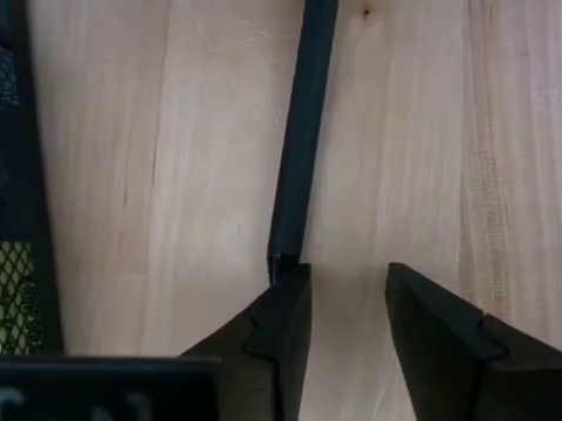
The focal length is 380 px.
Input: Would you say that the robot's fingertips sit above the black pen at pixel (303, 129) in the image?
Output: no
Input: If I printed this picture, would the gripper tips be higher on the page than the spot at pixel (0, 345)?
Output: yes
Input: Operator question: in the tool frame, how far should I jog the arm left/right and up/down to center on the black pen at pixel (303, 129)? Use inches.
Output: 0.4 in to the left, 1.6 in up
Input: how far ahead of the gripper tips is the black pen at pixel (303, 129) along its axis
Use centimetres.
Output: 0.9 cm
